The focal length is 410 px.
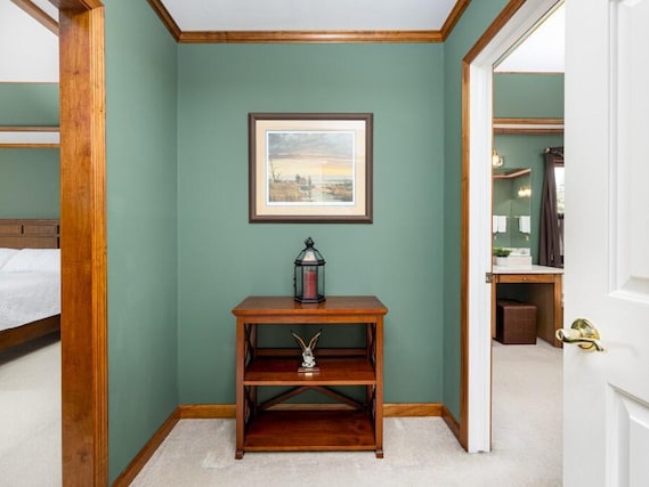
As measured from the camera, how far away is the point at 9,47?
292 centimetres

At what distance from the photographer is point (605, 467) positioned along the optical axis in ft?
2.86

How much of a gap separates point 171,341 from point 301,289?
34.8 inches

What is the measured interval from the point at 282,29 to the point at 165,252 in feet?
5.17

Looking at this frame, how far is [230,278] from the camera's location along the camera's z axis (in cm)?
267

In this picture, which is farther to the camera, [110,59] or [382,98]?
[382,98]

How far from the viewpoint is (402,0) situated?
226cm

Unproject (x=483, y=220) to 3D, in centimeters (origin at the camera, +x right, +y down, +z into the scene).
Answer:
(87, -12, 223)

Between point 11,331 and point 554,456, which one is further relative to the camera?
point 11,331

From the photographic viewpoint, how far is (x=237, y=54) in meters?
2.64

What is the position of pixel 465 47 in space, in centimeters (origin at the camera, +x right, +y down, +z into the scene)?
(78, -108, 224)

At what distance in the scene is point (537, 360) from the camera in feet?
12.3

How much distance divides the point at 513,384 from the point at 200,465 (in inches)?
93.8

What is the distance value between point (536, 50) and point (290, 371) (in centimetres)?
305

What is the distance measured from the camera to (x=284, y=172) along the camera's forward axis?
266 centimetres

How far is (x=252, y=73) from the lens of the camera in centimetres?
265

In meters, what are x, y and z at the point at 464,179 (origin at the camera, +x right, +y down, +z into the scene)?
(0.78, -0.36, 2.26)

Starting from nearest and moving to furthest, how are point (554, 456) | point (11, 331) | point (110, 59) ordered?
point (110, 59) → point (554, 456) → point (11, 331)

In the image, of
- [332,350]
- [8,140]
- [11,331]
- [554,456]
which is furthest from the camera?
[8,140]

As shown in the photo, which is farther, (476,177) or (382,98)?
(382,98)

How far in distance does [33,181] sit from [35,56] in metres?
2.42

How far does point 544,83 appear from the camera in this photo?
430cm

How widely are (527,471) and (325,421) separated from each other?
109 centimetres
